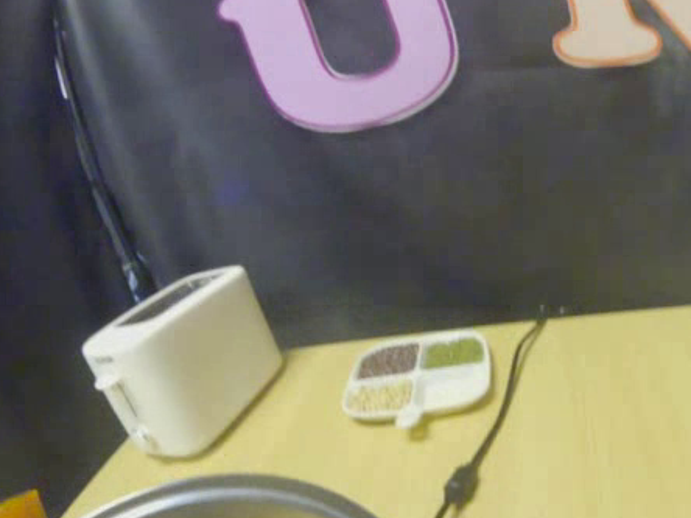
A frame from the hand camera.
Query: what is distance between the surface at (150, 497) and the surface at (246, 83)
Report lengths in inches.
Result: The direct distance between the surface at (150, 497) and the surface at (246, 83) works out to 22.0 inches.
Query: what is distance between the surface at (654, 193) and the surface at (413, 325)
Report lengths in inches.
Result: The direct distance between the surface at (654, 193) and the surface at (413, 325) works out to 14.8 inches.
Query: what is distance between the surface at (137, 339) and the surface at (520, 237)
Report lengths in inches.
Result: The direct distance between the surface at (137, 339) and the surface at (520, 237) works out to 17.7 inches.
